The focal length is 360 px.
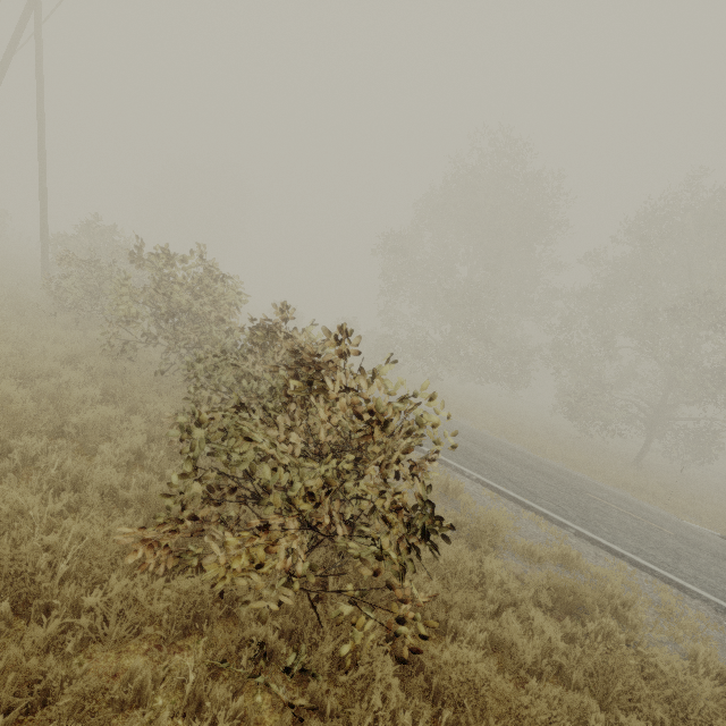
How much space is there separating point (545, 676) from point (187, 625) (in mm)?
3797

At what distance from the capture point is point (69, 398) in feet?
19.1

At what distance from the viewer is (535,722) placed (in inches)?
134

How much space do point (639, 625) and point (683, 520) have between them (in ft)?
37.8

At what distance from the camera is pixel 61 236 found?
54.6 ft

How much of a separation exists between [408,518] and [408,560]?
20.8 inches

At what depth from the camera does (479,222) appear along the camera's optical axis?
26.1 m

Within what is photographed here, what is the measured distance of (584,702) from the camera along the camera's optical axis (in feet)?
12.3

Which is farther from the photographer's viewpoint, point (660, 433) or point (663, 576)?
point (660, 433)

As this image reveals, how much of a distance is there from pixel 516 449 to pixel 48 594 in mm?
15252

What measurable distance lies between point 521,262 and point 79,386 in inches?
1151

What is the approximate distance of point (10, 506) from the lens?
3.53 metres

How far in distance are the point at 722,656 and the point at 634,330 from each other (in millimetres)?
18980

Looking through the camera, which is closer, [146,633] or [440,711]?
[146,633]

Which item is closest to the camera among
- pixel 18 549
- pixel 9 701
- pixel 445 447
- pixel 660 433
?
pixel 9 701

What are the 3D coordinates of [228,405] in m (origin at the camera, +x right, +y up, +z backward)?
(-1.30, -0.41, -3.52)

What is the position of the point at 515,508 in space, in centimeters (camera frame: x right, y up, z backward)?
(372, -355, -885)

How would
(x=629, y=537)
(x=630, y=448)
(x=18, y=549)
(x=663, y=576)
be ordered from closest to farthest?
(x=18, y=549)
(x=663, y=576)
(x=629, y=537)
(x=630, y=448)

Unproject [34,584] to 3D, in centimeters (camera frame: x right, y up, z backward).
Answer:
(-288, -195, -319)

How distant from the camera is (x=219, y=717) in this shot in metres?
2.46

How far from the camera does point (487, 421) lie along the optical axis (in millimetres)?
20156

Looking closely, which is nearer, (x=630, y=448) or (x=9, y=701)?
(x=9, y=701)

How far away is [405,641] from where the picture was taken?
3.26 m
